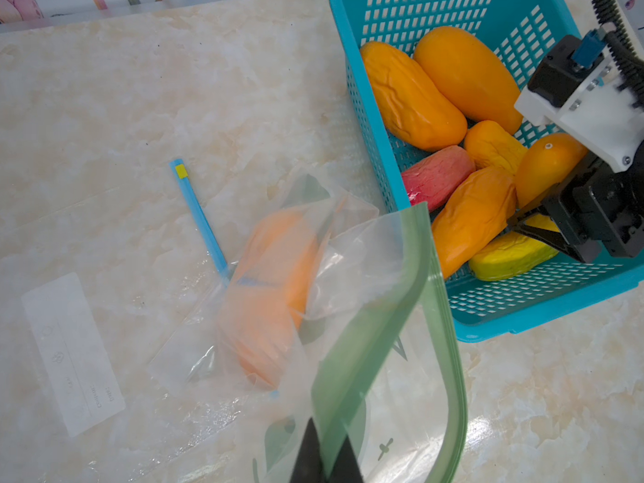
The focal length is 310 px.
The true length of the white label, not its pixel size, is 0.14 metres.
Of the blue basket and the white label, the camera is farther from the blue basket.
